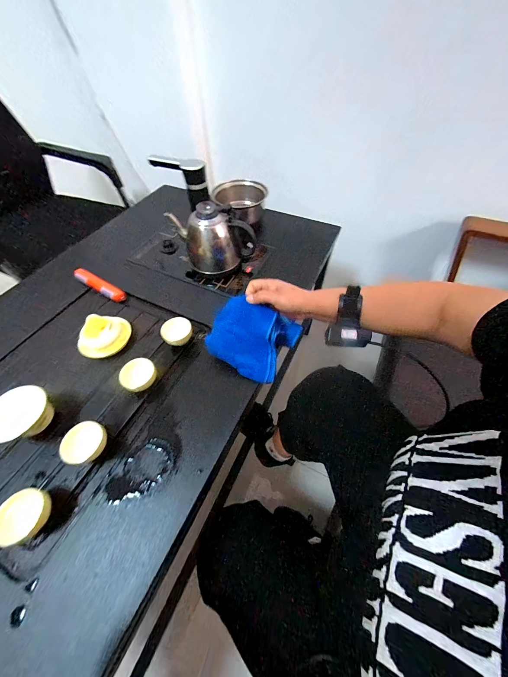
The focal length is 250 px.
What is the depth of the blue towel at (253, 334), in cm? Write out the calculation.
Opposite edges: (222, 308), (294, 347)
Physical size ≈ 15.8 cm
Size in the image = √((294 - 222)² + (347 - 308)²) = 82 px
Depth = focal length · physical size / size in the image = 250 · 15.8 / 82 = 48.2 cm
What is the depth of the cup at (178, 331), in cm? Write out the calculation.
Opposite edges: (159, 331), (192, 331)
Physical size ≈ 7.0 cm
Size in the image = 192 - 159 = 33 px
Depth = focal length · physical size / size in the image = 250 · 7.0 / 33 = 53.0 cm
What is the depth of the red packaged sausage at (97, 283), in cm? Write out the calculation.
Opposite edges: (74, 270), (125, 300)
Physical size ≈ 15.1 cm
Size in the image = √((125 - 74)² + (300 - 270)²) = 59 px
Depth = focal length · physical size / size in the image = 250 · 15.1 / 59 = 64.0 cm
